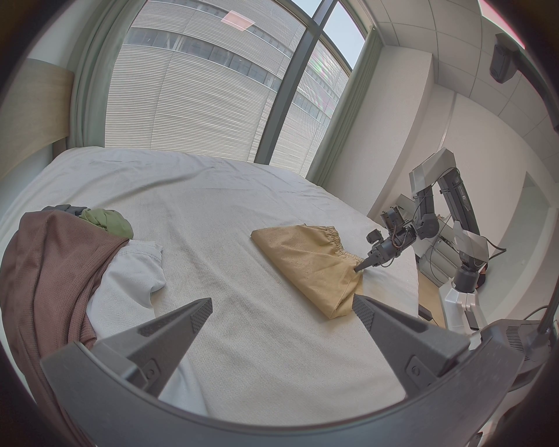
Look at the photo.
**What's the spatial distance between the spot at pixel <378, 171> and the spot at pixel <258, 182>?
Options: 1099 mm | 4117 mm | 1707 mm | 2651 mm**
1707 mm

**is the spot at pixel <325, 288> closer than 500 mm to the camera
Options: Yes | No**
Yes

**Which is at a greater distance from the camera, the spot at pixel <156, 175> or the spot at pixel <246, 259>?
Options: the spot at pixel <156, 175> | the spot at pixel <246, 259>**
the spot at pixel <156, 175>

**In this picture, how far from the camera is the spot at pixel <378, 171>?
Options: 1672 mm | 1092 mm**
1672 mm

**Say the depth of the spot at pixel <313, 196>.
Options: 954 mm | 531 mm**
954 mm

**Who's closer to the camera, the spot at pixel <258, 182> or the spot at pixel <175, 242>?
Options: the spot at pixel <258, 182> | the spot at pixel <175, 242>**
the spot at pixel <175, 242>

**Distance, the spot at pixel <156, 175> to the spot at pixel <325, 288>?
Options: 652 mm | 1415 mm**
652 mm

